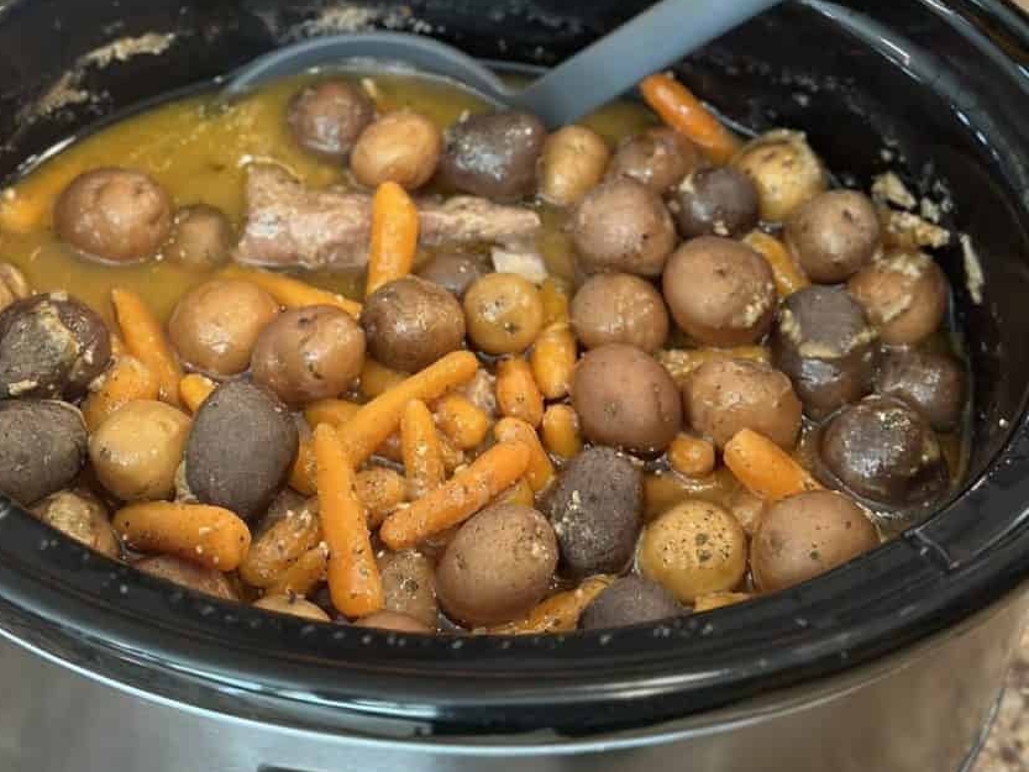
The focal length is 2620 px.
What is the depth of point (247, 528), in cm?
73.6
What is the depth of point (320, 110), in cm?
87.5
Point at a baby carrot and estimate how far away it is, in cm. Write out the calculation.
Position in the image: (344, 531)
Edges: (324, 423), (361, 615)
Span in the image = √((361 - 324)² + (615 - 423)²) = 196 px
Actual span ≈ 5.4 cm
Depth = focal length × actual span / span in the image = 2620 × 5.4 / 196 = 72.2 cm
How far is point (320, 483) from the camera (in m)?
0.742
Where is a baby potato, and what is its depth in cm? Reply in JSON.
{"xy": [20, 446], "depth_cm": 73.5}
